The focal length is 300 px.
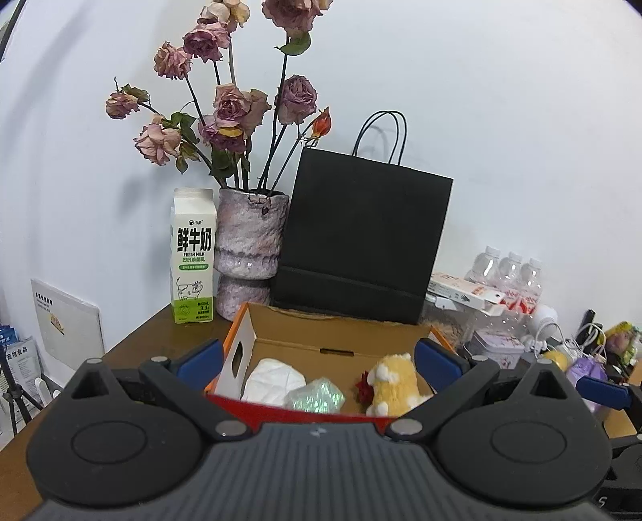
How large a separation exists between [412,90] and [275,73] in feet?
0.91

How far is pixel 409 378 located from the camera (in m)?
0.33

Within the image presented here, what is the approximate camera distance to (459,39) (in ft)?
1.46

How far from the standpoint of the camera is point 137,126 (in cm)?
56.4

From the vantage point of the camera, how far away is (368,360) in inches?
19.40

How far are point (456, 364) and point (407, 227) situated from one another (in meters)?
0.38

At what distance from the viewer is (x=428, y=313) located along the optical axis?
0.51 m

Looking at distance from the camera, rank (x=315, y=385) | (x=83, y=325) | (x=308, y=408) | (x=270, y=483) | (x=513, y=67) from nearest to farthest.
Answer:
(x=270, y=483)
(x=308, y=408)
(x=315, y=385)
(x=513, y=67)
(x=83, y=325)

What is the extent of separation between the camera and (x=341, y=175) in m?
0.46

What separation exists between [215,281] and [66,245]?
1.943 feet

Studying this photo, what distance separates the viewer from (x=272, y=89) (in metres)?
0.52

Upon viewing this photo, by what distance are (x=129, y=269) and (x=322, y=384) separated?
615 mm

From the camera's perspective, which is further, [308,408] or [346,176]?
[346,176]

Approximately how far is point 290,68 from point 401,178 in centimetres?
32.7

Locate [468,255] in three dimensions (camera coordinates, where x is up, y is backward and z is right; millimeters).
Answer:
(26, -574, 313)

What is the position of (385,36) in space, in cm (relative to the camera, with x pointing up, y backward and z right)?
(47.2, -46.6, 13.5)

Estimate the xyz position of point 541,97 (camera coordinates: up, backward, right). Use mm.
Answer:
(384, -452, 500)

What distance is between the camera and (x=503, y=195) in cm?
53.2

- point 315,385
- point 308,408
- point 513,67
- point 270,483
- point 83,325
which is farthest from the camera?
point 83,325

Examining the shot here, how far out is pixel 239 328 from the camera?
1.309 feet

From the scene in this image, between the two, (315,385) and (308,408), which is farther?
(315,385)

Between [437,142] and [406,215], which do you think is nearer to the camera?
[406,215]

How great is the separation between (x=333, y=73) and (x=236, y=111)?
273 mm
